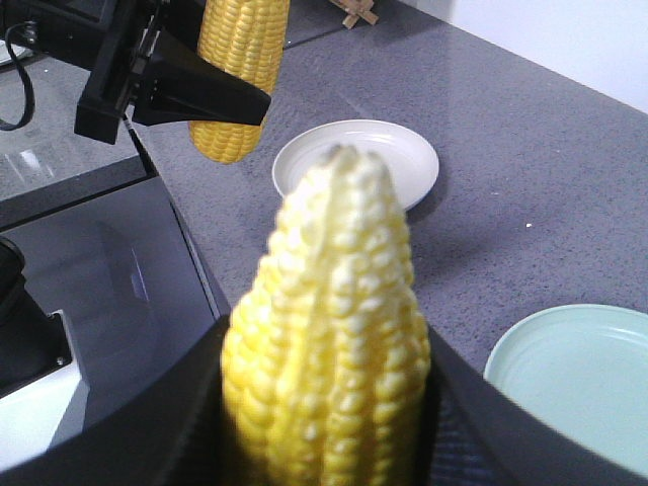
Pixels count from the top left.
[request] Now determine: point <347, 191> or point <267, 224>, which is farther from the camera?
[reply] Point <267, 224>
[request] Give me the depth of point <222, 21>.
[reply] 269 millimetres
[request] Can you estimate how far point <194, 160> is from point <421, 20>?
[reply] 559 millimetres
[request] What's the camera depth reading for point <194, 160>?
[reply] 693 millimetres
[request] Find the depth of point <419, 222>.
[reply] 569 millimetres
[request] Point <421, 20> — depth?
[reply] 979 millimetres
[request] Estimate the camera's range to point <411, 403>.
[reply] 86 millimetres
